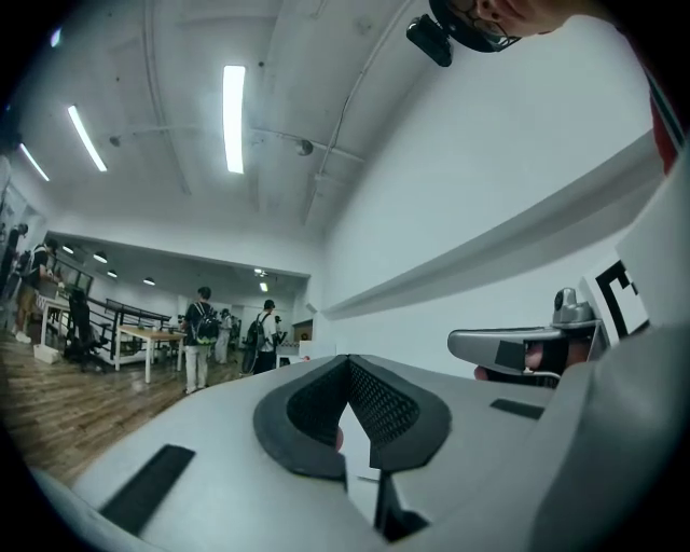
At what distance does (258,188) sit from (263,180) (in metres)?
0.18

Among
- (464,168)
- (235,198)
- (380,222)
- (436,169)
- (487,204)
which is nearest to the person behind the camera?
(487,204)

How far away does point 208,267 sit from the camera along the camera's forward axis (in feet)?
14.25

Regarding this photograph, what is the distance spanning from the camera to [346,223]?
1.91 metres

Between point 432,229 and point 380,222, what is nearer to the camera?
point 432,229

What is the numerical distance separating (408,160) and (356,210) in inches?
32.16

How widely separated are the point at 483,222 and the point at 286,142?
209.7 cm

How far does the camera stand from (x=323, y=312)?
239.7 cm

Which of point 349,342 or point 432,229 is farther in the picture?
point 349,342

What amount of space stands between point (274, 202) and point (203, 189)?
4.558ft

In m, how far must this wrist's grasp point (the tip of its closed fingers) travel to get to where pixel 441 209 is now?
0.81

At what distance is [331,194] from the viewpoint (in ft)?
7.29

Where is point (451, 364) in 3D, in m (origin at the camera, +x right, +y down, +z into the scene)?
(0.512, 0.440, 0.660)

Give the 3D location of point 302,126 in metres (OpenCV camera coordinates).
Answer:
(-0.496, -1.675, 1.423)

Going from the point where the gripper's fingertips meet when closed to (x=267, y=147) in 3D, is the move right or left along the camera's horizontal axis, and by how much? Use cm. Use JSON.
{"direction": "left", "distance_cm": 96.5}

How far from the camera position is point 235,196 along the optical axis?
2389 mm

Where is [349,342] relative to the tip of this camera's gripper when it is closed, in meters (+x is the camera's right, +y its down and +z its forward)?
(0.028, 0.692, 1.621)

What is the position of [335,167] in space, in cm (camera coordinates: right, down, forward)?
(-13.3, -133.4, 180.1)

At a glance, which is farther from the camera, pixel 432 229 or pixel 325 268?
pixel 325 268

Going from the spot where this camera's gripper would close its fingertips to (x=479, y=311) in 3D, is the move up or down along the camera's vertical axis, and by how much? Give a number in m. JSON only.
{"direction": "down", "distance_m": 0.104}

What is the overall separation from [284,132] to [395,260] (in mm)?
1937

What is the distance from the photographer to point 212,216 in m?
2.28

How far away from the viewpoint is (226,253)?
2.23 meters

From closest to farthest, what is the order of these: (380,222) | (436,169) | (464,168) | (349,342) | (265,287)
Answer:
1. (464,168)
2. (436,169)
3. (380,222)
4. (349,342)
5. (265,287)

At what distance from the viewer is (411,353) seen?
92.1 centimetres

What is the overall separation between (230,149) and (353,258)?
5.671ft

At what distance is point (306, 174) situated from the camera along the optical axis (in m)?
1.99
